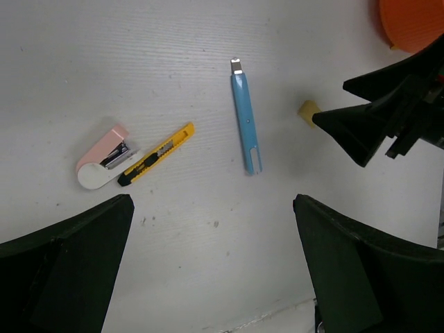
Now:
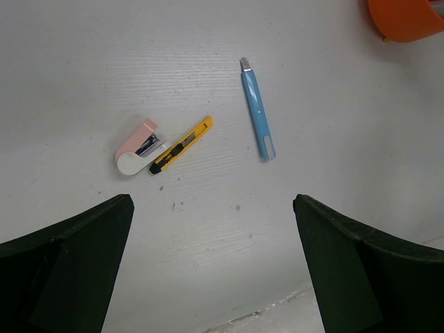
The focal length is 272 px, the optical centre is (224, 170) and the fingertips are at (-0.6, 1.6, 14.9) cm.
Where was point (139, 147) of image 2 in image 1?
[105, 157]
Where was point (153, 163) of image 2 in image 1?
[122, 174]
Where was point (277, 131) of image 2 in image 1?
[265, 143]
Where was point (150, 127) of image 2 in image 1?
[119, 135]
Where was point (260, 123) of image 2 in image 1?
[248, 134]
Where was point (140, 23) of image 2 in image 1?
[115, 8]
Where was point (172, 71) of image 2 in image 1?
[150, 68]
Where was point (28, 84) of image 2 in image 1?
out of view
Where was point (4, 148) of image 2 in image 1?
out of view
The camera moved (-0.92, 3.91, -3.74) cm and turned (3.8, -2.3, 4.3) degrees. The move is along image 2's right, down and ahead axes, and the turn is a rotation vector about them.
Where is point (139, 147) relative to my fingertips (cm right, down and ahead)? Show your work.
In image 1: (105, 157)
Lens distortion: small
With the camera's turn undone = (105, 157) rotated by (-3.8, 2.3, -4.3) degrees = (118, 184)
Parallax in y = 184 - 147 = 37 px
Pixels from centre = 184 - 170 = 14 px
Depth = (focal length × move down - pixels from centre × move ahead) / parallax = (272 × 3.91 - 14 × (-3.74)) / 37 = (1063.52 - (-52.36)) / 37 = 1115.88 / 37 = 30.2 cm
Right of the camera = (x - centre x) × depth / focal length = (139 - 224) × 30.2 / 272 = -9.4 cm
Down from the camera = (y - centre y) × depth / focal length = (147 - 170) × 30.2 / 272 = -2.6 cm
From the fingertips = (right, down, depth) - fingertips = (-9.4, -2.6, 30.2) - (-0.6, 1.6, 14.9) = (-8.8, -4.2, 15.3) cm
Between the fingers? no
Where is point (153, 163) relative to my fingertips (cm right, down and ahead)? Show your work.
In image 1: (122, 174)
Lens distortion: small
With the camera's turn undone = (122, 174) rotated by (-3.8, 2.3, -4.3) degrees = (135, 199)
Parallax in y = 199 - 163 = 36 px
Pixels from centre = 199 - 170 = 29 px
Depth = (focal length × move down - pixels from centre × move ahead) / parallax = (272 × 3.91 - 29 × (-3.74)) / 36 = (1063.52 - (-108.46)) / 36 = 1171.98 / 36 = 32.6 cm
Right of the camera = (x - centre x) × depth / focal length = (153 - 224) × 32.6 / 272 = -8.5 cm
Down from the camera = (y - centre y) × depth / focal length = (163 - 170) × 32.6 / 272 = -0.8 cm
From the fingertips = (right, down, depth) - fingertips = (-8.5, -0.8, 32.6) - (-0.6, 1.6, 14.9) = (-7.9, -2.4, 17.7) cm
Between the fingers? no
